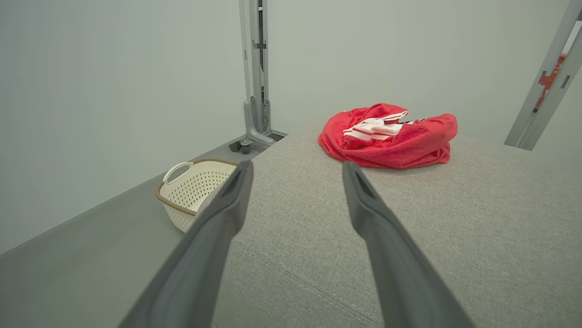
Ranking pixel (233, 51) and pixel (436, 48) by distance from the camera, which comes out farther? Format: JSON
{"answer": "pixel (233, 51)"}
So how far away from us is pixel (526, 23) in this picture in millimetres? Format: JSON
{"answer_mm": 569}
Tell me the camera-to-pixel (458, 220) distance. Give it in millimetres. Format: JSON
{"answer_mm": 267}
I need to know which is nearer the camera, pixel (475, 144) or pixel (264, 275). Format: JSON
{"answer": "pixel (264, 275)"}
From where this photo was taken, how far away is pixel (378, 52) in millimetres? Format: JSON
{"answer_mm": 796}
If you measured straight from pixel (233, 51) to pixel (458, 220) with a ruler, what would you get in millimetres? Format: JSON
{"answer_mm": 959}
